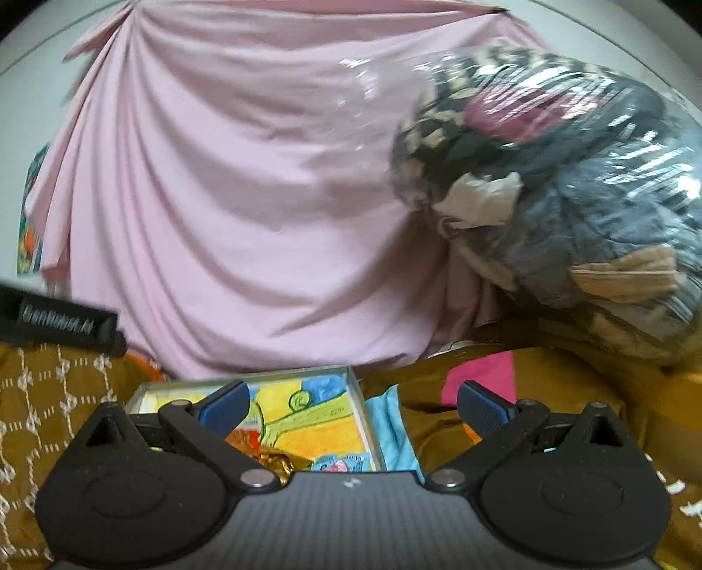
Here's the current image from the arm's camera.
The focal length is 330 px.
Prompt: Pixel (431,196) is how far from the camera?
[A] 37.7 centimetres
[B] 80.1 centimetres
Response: [A] 37.7 centimetres

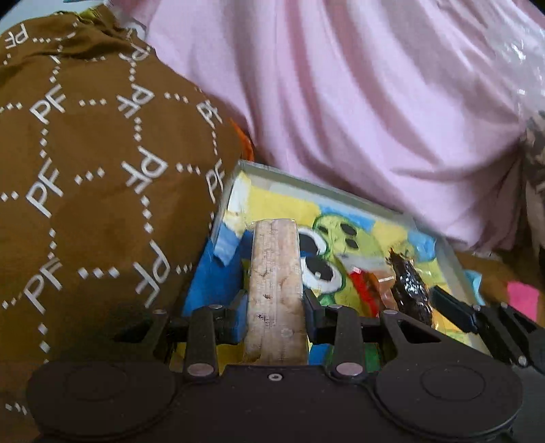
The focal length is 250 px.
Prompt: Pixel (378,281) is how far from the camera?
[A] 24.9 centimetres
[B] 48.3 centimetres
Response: [A] 24.9 centimetres

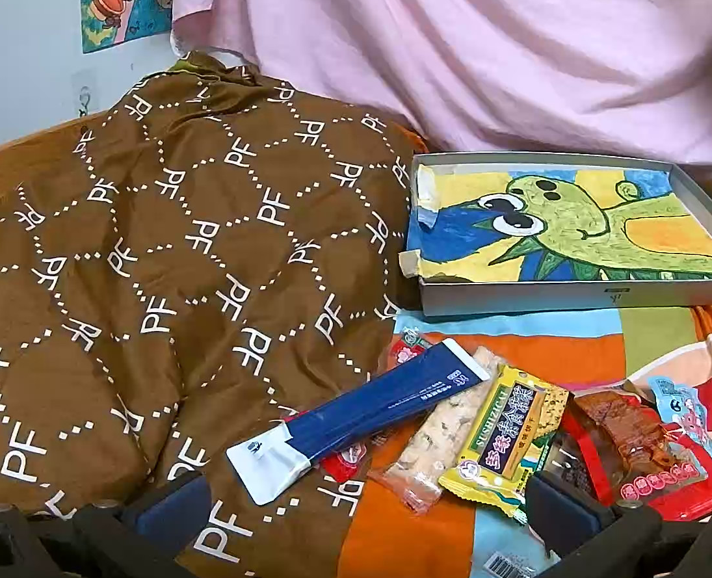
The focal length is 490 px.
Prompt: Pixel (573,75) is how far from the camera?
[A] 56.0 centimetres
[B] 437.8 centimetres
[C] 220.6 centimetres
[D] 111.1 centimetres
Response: [A] 56.0 centimetres

